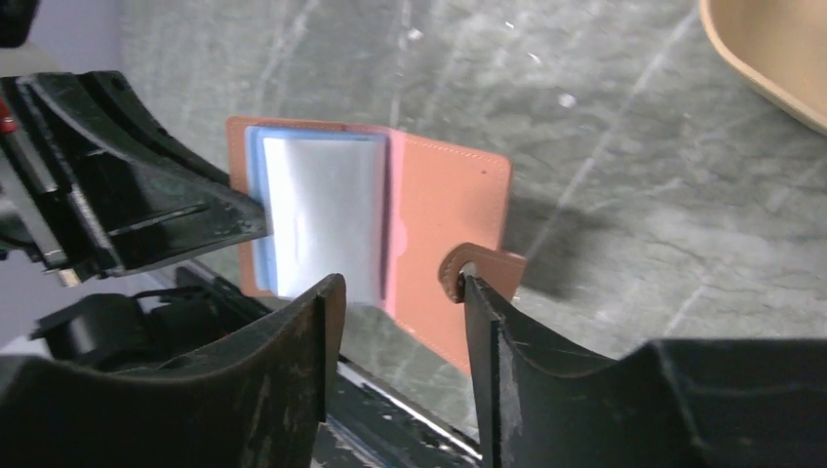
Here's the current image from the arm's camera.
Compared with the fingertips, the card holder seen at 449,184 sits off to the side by two centimetres to the right.
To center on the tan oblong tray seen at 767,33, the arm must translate right.
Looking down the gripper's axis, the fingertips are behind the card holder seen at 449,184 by five centimetres.
